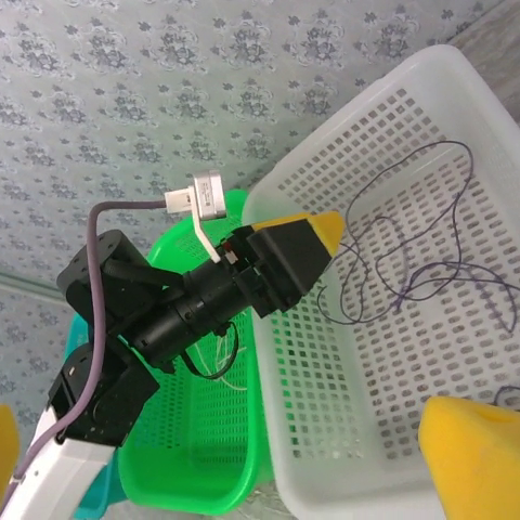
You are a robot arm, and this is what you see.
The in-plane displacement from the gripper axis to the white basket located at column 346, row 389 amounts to 5.4 inches right and 9.2 inches down.
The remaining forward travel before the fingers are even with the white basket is 10.5 inches.
